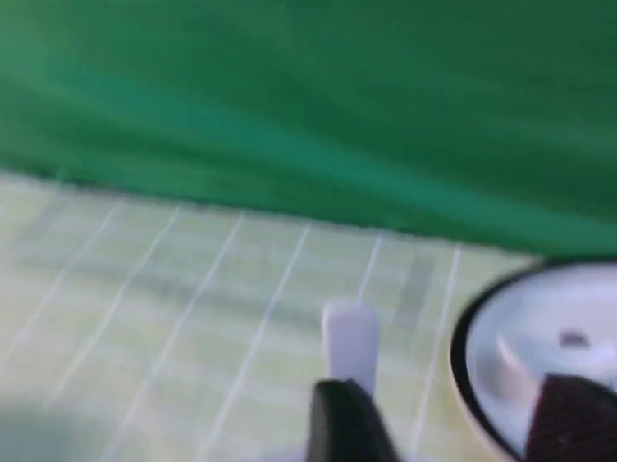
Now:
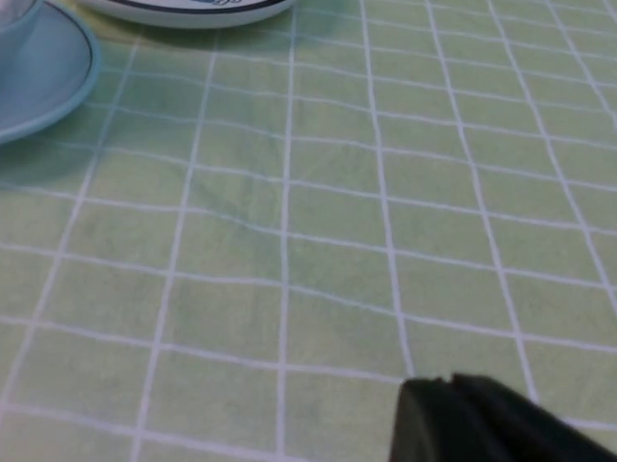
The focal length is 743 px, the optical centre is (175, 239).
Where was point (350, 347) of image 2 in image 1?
out of view
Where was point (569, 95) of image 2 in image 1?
out of view
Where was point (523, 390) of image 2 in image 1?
out of view
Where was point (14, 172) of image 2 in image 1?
out of view
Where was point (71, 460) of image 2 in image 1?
out of view
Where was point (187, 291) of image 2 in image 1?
out of view
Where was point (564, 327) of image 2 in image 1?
out of view
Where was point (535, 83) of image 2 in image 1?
out of view
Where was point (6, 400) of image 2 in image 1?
out of view
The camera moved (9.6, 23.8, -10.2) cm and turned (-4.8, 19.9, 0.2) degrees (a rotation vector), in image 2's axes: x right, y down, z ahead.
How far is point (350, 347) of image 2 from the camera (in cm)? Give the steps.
Match in image 1: out of view, so can't triangulate
Depth by eye ≈ 29.7 cm
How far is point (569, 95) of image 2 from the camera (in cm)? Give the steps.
Match in image 1: out of view, so can't triangulate
Depth by eye ≈ 46.8 cm
